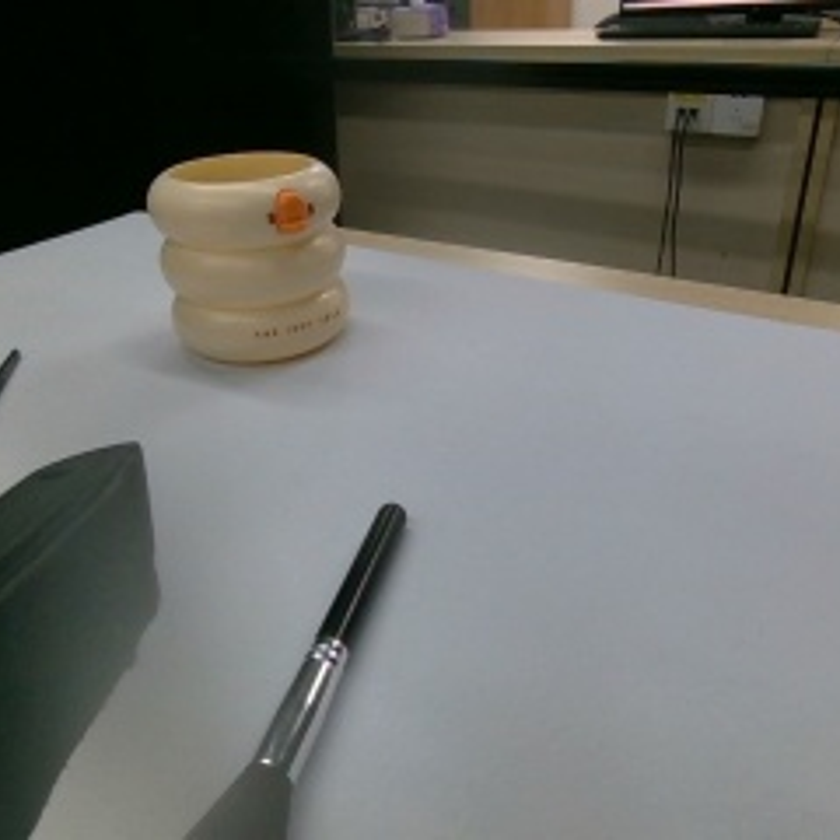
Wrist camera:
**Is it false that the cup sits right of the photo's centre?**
Yes.

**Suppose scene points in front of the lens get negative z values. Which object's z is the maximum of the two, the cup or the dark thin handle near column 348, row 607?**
The dark thin handle.

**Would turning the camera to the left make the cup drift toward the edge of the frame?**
No.

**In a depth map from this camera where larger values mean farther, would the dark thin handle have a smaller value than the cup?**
Yes.

